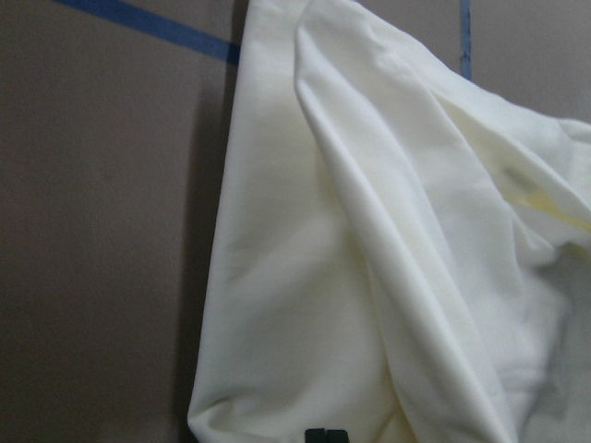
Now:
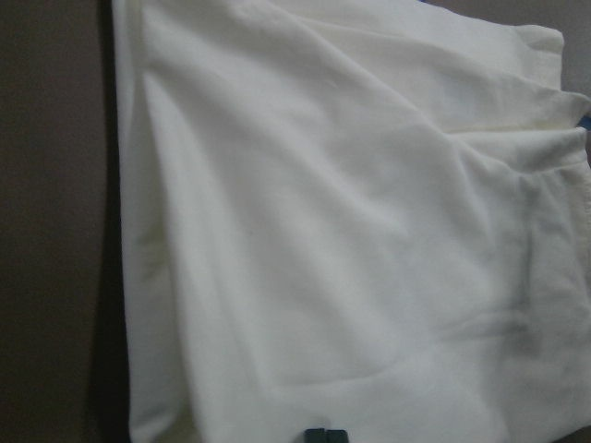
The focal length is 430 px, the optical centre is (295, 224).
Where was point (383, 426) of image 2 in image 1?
out of view
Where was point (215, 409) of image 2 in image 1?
out of view
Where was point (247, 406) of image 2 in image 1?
out of view
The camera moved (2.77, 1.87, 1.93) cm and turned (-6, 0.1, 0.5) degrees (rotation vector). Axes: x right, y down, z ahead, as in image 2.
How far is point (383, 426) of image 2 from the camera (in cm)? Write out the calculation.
Match in image 1: out of view, so can't triangulate
Depth by eye: about 20.9 cm
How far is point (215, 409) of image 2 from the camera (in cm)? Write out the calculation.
Match in image 1: out of view, so can't triangulate
Depth by eye: about 16.5 cm
